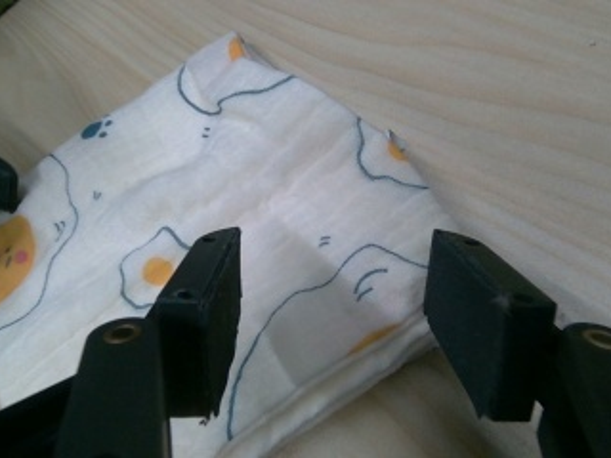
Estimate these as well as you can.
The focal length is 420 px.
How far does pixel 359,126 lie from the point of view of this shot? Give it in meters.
Approx. 0.133 meters.
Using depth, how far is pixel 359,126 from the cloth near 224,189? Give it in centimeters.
Approx. 4.9 centimeters.
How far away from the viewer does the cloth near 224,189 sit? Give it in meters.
Approx. 0.137 meters.
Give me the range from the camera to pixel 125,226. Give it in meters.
Approx. 0.147 meters.
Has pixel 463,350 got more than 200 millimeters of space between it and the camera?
No.
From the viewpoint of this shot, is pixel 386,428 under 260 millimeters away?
Yes.
